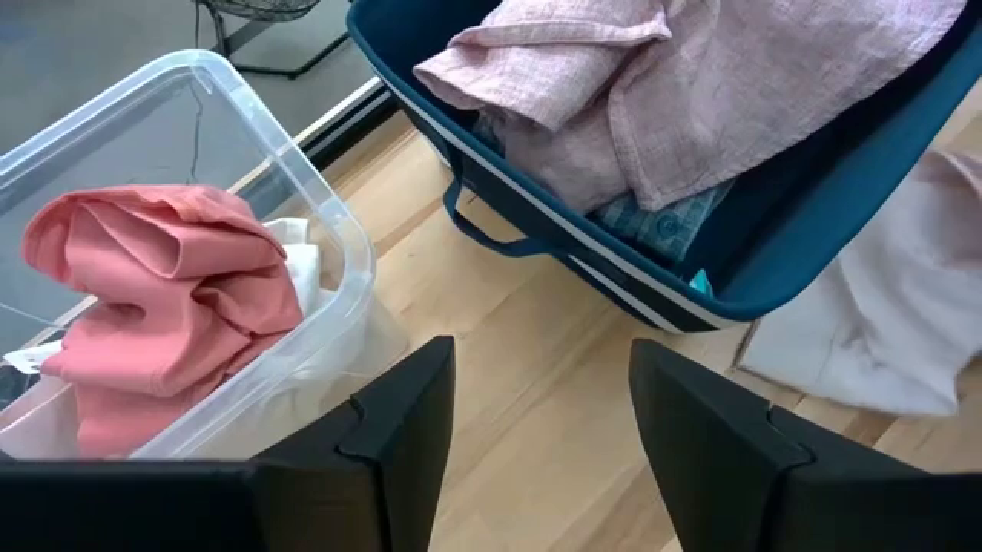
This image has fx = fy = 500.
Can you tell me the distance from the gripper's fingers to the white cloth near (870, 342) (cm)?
31
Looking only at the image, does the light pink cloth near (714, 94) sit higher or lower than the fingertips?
higher
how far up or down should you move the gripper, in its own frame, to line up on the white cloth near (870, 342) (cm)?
down 9
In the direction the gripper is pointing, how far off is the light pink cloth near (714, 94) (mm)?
211
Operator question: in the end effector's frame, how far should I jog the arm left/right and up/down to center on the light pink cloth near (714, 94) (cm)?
right 12 / up 6
